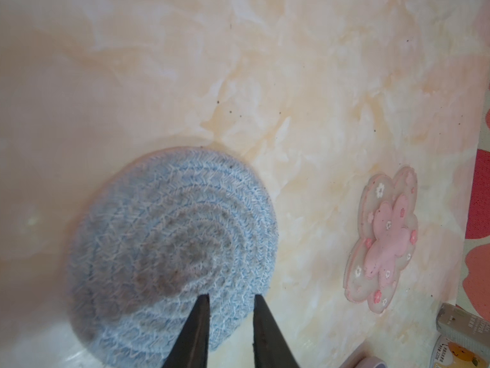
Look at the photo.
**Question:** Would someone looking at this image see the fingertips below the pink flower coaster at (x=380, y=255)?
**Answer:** Yes

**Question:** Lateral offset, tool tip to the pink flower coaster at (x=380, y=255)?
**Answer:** Right: 0.162 m

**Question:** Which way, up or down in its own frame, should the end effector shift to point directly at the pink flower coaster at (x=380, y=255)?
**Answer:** Down

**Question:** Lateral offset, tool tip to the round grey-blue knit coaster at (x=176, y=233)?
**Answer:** Left: 0.026 m

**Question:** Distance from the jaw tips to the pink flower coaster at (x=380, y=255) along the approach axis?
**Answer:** 0.107 m

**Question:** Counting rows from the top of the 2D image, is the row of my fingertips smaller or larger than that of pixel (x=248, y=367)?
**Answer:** Smaller

